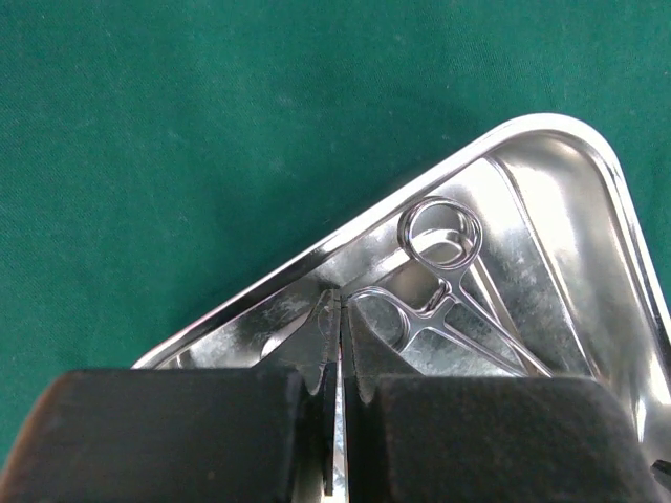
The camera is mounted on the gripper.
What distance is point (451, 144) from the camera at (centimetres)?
14.6 cm
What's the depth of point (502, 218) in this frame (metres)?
0.153 m
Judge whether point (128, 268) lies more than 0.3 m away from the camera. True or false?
False
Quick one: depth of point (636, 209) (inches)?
6.7 in
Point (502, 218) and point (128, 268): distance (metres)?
0.133 m
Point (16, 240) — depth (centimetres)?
12.4 cm
